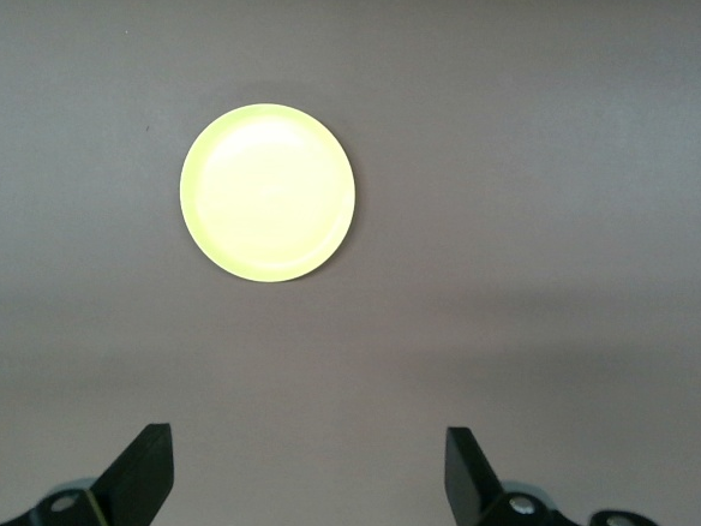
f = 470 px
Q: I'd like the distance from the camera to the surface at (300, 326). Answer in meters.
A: 0.520 m
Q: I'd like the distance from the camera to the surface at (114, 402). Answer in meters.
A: 0.536 m
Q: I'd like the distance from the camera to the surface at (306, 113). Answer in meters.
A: 0.491 m
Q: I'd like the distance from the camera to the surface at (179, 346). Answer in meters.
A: 0.526 m
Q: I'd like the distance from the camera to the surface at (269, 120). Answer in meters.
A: 0.485 m
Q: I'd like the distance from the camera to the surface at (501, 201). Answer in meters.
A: 0.498 m
